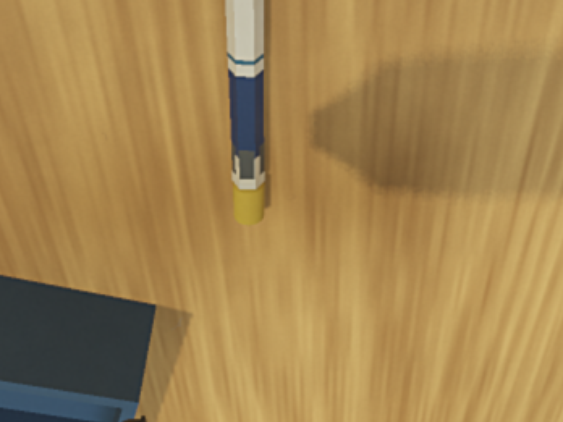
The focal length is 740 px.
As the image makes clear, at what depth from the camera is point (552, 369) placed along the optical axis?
0.27m

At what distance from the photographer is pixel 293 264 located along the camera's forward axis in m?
0.23

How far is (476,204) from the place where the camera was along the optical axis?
217mm

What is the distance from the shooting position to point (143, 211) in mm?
221

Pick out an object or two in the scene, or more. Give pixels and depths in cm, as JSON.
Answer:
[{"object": "pencil", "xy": [245, 10], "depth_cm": 16.8}]

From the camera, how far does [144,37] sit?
7.19 inches

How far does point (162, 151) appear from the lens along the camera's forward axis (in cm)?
20.6

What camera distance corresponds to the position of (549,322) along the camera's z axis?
253 mm

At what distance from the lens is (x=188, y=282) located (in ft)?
0.79
